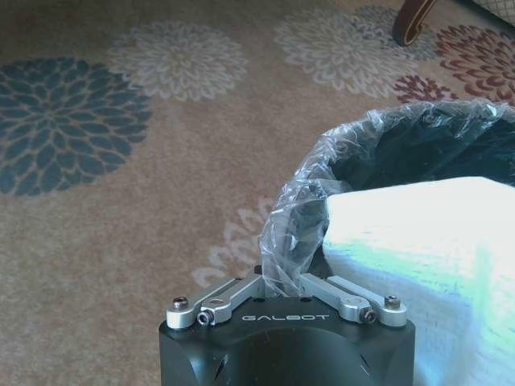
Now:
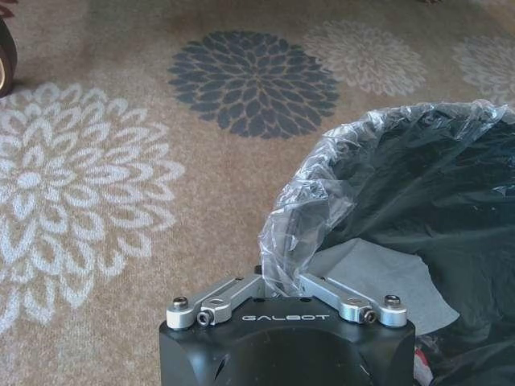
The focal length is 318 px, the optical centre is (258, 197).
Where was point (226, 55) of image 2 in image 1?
[7, 96]
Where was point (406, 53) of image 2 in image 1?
[226, 45]
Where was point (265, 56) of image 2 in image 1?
[59, 87]
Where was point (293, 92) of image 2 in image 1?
[96, 122]
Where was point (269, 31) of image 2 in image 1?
[64, 54]
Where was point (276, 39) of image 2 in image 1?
[73, 61]
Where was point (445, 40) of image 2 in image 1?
[266, 22]
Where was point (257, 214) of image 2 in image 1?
[55, 287]
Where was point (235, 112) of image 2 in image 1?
[21, 167]
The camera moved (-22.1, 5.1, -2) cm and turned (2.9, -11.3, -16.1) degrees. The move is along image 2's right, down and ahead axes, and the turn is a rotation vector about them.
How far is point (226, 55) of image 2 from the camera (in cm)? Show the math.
Same point in image 1: (7, 96)
Lens distortion: small
Without the rotation = (7, 96) rotated by (-2.9, 11.3, 16.1) degrees = (128, 74)
Shift in x = 128 - 226 = -98 px
Pixels from centre = 128 - 258 = -130 px
Depth = (focal length · move right - pixels from centre · move ahead) / shift = (318 · (-22.1) - (-130) · (-2)) / (-98) = (-7027.8 - 260) / (-98) = -7287.8 / (-98) = 74.4 cm
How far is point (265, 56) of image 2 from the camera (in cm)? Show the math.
Same point in image 1: (59, 87)
Lens distortion: small
Without the rotation = (59, 87) rotated by (-2.9, 11.3, 16.1) degrees = (171, 76)
Shift in x = 171 - 265 = -94 px
Pixels from centre = 171 - 258 = -87 px
Depth = (focal length · move right - pixels from centre · move ahead) / shift = (318 · (-22.1) - (-87) · (-2)) / (-94) = (-7027.8 - 174) / (-94) = -7201.8 / (-94) = 76.6 cm
